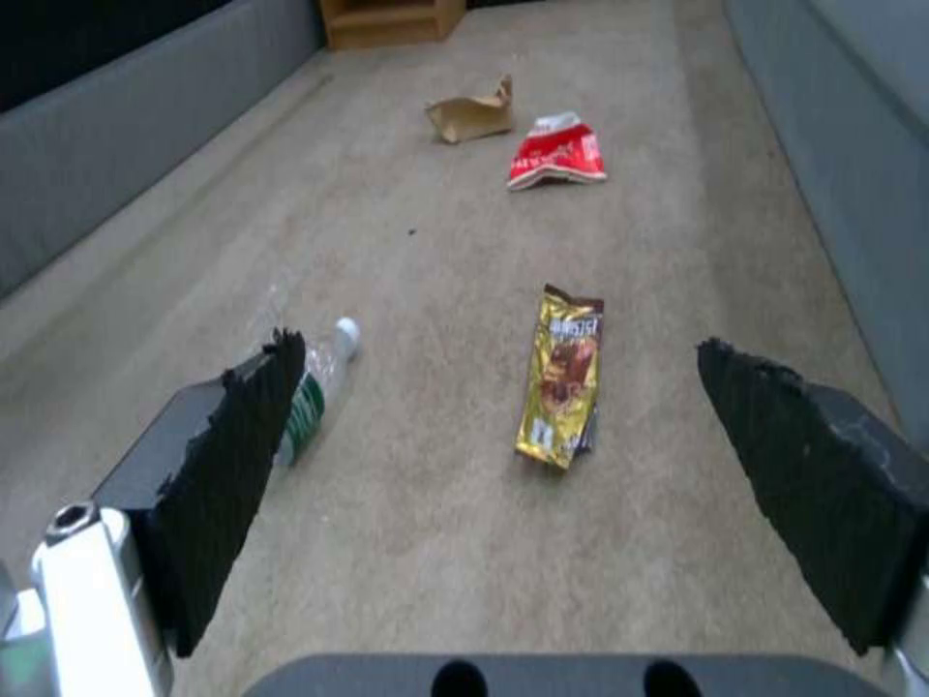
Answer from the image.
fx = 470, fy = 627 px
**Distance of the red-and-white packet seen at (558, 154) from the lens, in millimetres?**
803

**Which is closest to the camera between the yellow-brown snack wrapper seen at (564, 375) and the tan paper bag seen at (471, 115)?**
yellow-brown snack wrapper

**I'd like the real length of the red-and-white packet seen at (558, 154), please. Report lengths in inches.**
5.6

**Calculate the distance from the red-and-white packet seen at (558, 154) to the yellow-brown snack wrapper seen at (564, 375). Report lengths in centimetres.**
40.6

